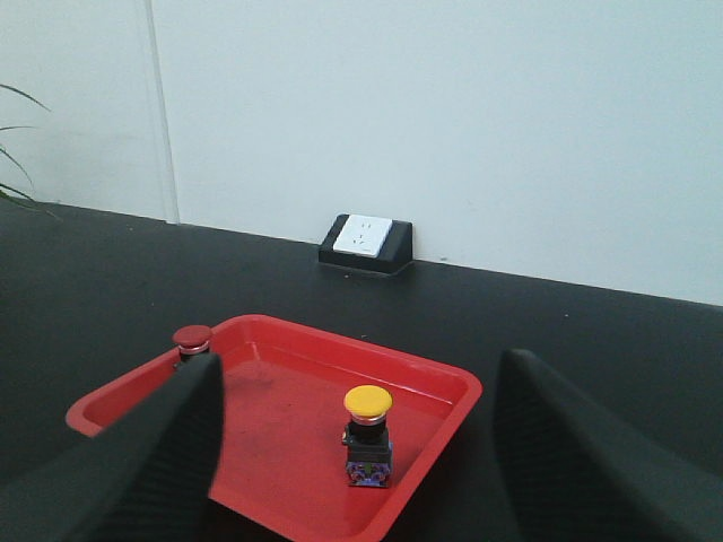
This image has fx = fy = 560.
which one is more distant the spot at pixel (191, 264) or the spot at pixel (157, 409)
the spot at pixel (191, 264)
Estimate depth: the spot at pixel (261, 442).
520 mm
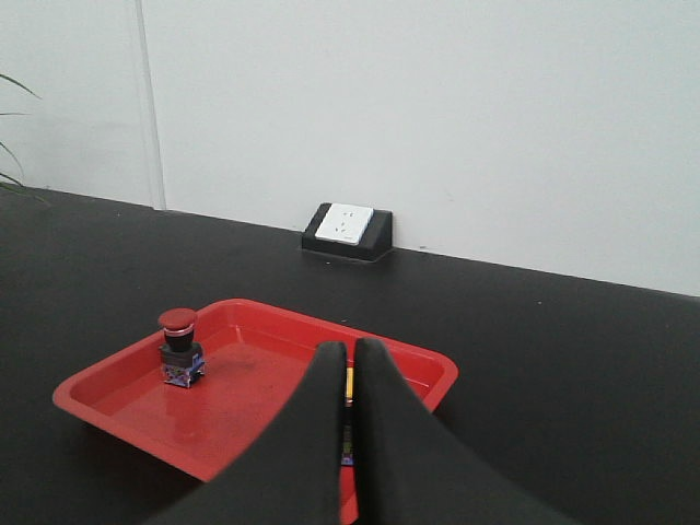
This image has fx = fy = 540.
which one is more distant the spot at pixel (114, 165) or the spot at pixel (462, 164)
the spot at pixel (114, 165)
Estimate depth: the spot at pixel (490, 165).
882 mm
